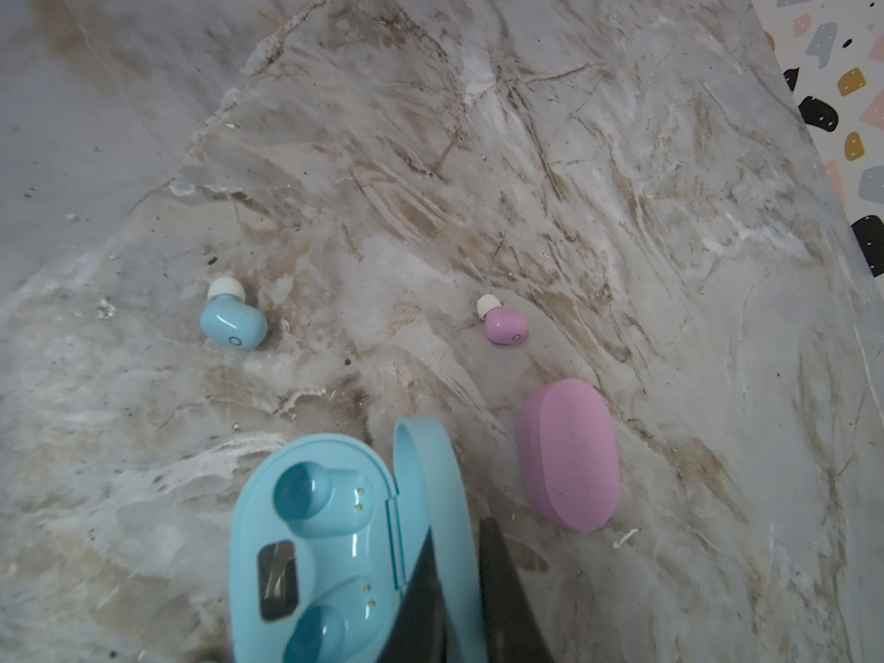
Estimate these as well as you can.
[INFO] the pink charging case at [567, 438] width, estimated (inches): 1.7
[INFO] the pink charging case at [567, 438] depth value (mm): 159
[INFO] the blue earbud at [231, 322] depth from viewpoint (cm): 13.3
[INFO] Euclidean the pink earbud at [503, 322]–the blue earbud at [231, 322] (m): 0.111
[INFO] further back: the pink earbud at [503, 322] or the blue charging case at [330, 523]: pink earbud
